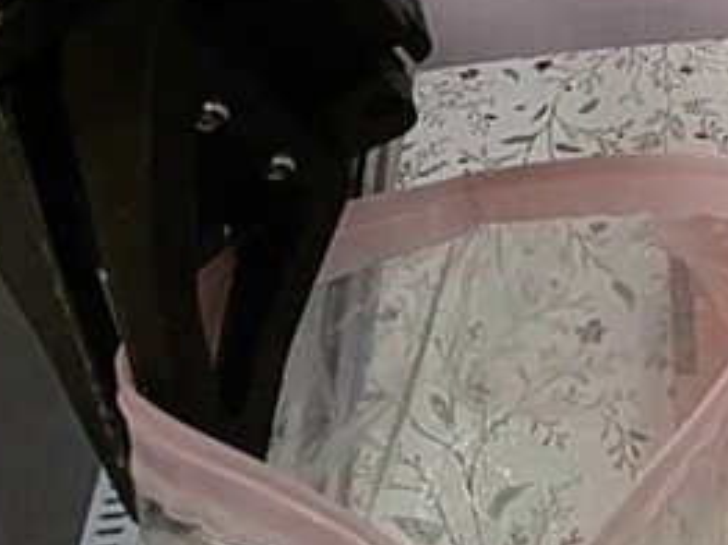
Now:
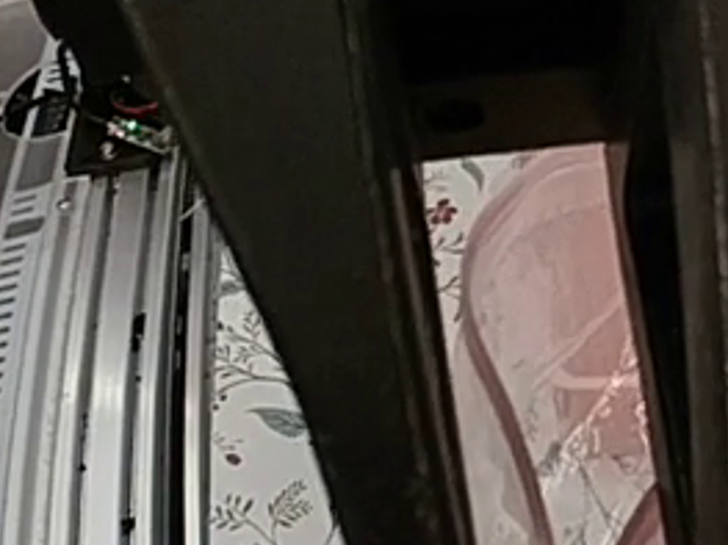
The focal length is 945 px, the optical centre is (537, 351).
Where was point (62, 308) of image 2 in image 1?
hidden
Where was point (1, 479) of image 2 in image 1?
out of view
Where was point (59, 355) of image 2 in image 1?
hidden
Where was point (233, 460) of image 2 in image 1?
out of view
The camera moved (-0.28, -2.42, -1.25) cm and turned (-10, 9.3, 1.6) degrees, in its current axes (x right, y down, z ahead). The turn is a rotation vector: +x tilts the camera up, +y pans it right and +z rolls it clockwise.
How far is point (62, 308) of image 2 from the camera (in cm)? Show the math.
Same point in image 1: hidden, so can't triangulate
Depth by eye ≈ 51.4 cm
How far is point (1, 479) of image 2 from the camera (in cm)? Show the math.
Same point in image 1: out of view, so can't triangulate
Depth by eye ≈ 45.0 cm
